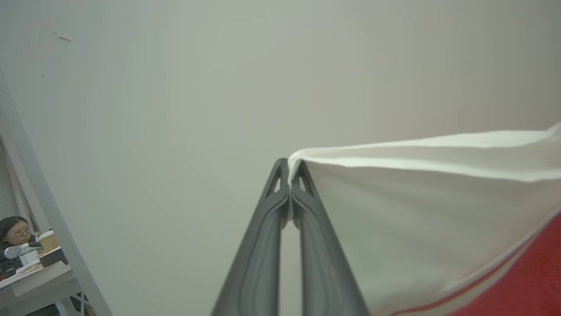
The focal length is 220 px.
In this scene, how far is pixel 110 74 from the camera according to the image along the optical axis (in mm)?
338

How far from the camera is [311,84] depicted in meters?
0.366

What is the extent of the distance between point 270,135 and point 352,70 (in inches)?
7.15

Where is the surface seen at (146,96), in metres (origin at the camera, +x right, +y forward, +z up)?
(-0.215, 0.343, 0.087)

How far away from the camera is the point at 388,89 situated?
0.384 metres

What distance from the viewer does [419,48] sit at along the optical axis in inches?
15.10

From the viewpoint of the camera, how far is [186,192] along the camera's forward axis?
14.70 inches

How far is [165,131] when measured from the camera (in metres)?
0.348

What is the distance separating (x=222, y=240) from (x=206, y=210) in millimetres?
70

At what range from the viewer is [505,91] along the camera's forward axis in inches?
16.38

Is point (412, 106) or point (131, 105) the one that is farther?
point (412, 106)

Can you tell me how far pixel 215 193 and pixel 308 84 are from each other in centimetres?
24.9

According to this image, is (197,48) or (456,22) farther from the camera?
(456,22)

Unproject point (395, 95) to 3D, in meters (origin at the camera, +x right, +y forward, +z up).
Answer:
(0.211, 0.388, 0.100)

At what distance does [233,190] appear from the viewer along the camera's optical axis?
381 mm

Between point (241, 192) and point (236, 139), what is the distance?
9.7 cm
